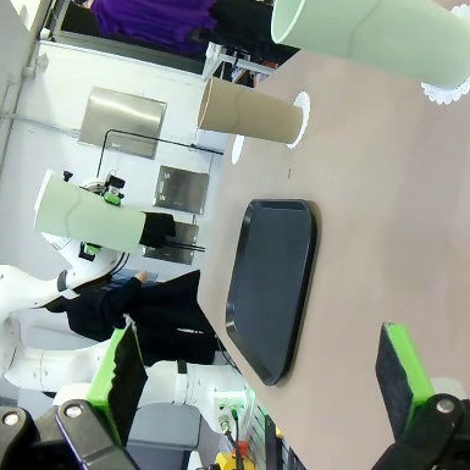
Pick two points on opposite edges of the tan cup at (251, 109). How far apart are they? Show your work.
Actual size ≈ 7.3 cm
Edges: (246, 136), (255, 91)
Size in pixels = sqrt((255 - 246)^2 + (136 - 91)^2) = 46 px
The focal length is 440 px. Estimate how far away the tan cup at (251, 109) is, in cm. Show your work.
Depth = focal length * actual size / size in pixels = 440 * 7.3 / 46 = 69.8 cm
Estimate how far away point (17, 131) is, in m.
4.177
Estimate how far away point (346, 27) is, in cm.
28.8
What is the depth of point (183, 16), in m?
2.246
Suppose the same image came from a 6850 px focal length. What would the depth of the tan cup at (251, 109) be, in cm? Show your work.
Depth = focal length * actual size / size in pixels = 6850 * 7.3 / 46 = 1087.1 cm
